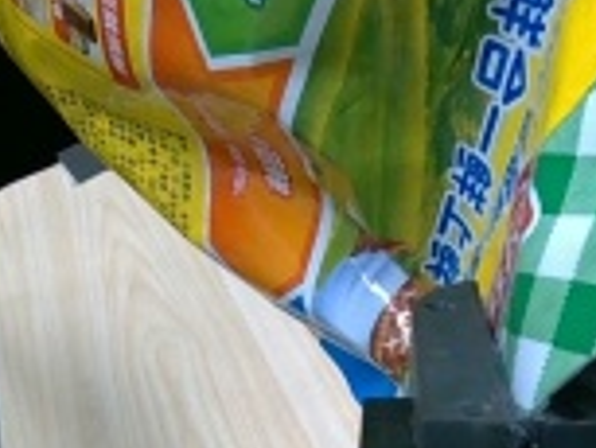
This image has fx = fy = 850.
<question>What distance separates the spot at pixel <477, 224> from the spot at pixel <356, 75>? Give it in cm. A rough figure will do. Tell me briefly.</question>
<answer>Straight line: 4 cm.</answer>
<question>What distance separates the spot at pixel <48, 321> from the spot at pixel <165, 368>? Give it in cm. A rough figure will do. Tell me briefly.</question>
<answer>Straight line: 8 cm.</answer>
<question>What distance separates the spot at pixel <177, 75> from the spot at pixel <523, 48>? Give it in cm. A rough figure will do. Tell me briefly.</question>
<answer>Straight line: 8 cm.</answer>
